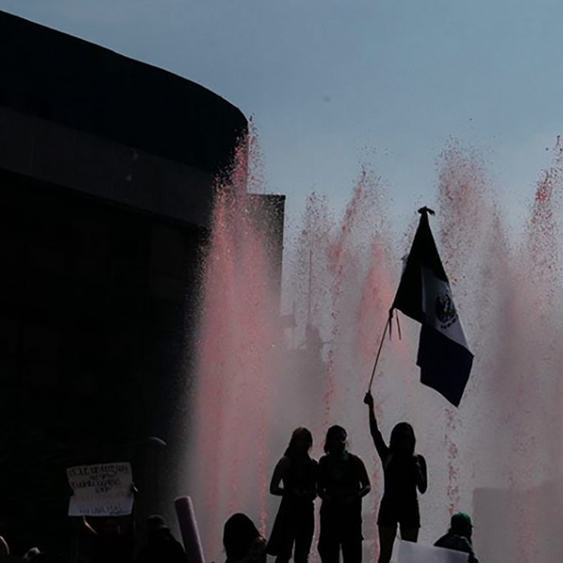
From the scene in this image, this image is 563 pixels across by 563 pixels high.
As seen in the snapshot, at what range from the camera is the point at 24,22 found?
4918cm

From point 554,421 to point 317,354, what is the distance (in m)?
14.6

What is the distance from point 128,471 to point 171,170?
39.1 meters

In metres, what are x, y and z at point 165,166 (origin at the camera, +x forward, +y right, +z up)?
(52.28, -3.27, 3.24)

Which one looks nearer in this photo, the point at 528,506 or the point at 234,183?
the point at 528,506

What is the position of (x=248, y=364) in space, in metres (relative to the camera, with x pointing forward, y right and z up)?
(47.94, -0.86, -2.16)

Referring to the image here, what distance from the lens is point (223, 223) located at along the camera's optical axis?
5387 centimetres

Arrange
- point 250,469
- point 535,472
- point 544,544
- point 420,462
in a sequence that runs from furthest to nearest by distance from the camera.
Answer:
point 250,469
point 544,544
point 535,472
point 420,462

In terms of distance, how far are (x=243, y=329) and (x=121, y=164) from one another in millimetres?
5955

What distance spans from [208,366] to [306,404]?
3.38 m

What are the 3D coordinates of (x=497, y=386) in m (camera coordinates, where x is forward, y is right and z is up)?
(33.06, 3.85, -1.87)

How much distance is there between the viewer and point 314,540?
32.1 metres

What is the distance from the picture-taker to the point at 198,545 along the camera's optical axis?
408 inches

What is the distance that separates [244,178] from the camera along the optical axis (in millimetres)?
55558

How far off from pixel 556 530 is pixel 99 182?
1826cm

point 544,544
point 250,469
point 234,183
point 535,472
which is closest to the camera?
point 535,472

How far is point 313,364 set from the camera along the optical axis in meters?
47.5

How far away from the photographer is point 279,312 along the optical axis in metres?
51.1

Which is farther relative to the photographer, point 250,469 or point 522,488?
point 250,469

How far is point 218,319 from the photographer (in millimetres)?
49252

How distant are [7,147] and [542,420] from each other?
1938 centimetres

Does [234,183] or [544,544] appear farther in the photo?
[234,183]

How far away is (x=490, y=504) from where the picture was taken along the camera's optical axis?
35.9m
